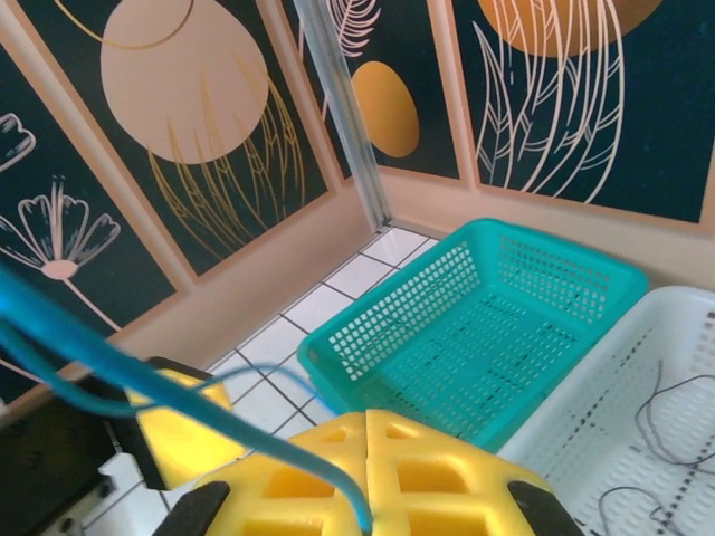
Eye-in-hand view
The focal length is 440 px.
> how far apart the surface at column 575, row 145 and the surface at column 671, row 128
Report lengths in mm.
~110 mm
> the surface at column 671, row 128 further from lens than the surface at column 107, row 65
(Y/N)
N
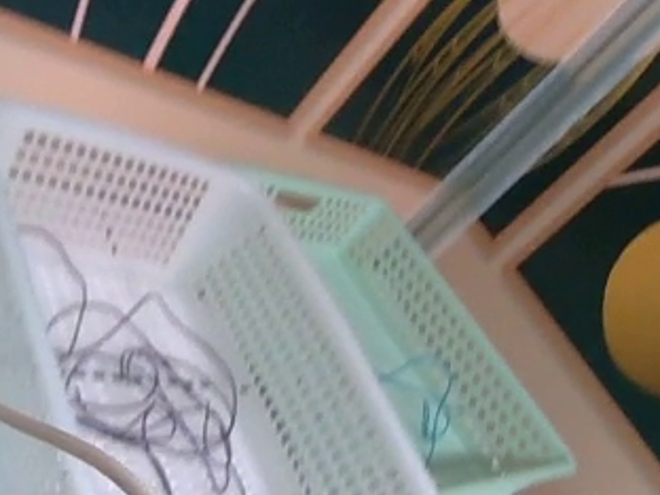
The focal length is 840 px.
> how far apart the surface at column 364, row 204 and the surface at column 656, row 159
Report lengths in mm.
~281 mm
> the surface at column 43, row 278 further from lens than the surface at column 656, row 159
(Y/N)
N
